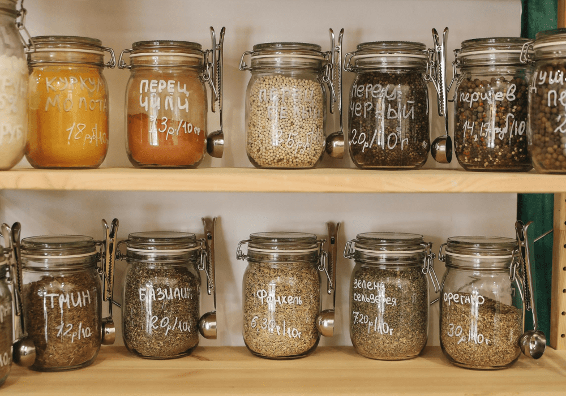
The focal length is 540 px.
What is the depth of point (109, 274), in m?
0.995
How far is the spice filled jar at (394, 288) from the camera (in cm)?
95.0
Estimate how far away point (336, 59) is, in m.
0.980
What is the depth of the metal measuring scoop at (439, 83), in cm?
95.5
